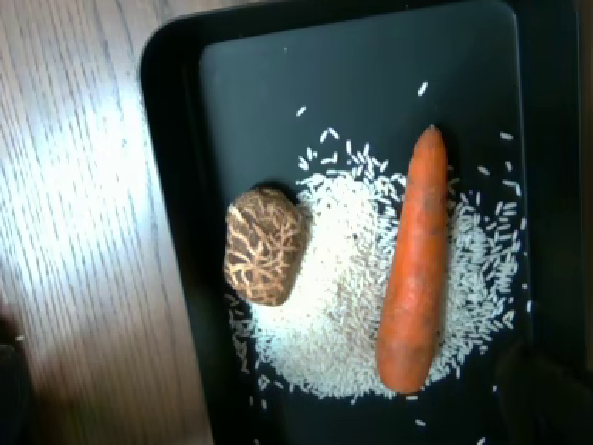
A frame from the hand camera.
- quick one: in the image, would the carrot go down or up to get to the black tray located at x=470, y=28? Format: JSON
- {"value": "up"}
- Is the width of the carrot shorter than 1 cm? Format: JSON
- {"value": false}
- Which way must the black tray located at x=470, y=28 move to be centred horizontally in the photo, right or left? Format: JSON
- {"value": "left"}
